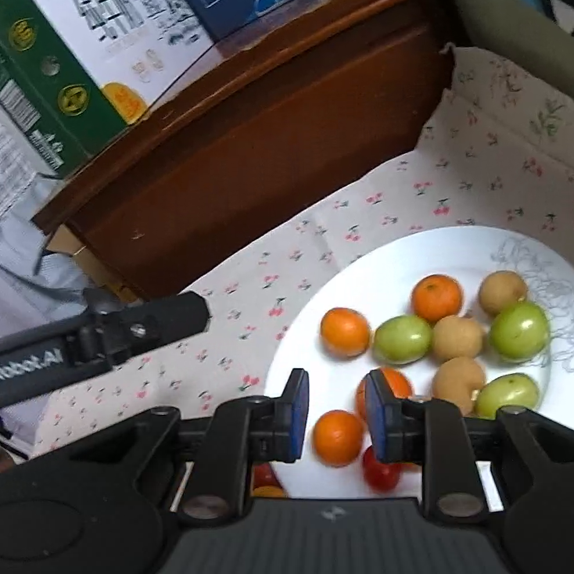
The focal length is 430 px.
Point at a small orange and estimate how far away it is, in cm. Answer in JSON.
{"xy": [343, 329], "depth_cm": 25.8}
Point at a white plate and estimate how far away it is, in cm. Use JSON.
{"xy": [375, 284], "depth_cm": 29.7}
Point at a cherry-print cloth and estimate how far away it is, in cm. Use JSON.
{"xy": [517, 166], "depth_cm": 28.2}
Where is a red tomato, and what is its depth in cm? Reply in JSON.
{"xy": [381, 476], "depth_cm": 19.2}
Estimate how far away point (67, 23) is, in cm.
28.7
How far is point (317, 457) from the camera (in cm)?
22.8
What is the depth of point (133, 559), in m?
0.042
